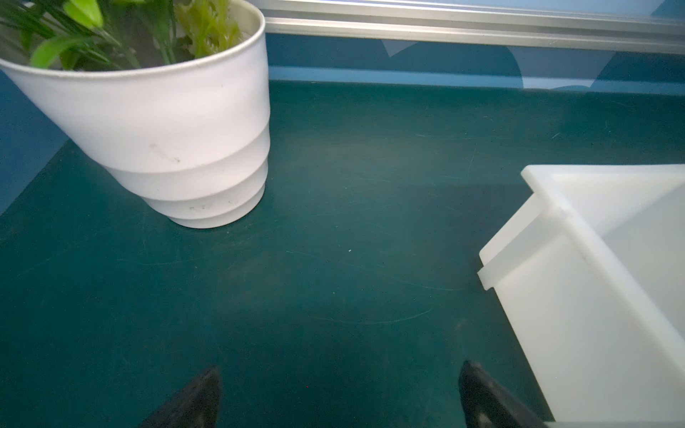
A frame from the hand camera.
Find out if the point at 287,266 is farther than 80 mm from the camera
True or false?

true

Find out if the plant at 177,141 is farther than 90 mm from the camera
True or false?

true

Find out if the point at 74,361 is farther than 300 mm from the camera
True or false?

false

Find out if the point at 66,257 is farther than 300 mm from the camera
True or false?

false

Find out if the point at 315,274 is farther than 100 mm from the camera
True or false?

true

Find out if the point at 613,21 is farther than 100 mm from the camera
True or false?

true

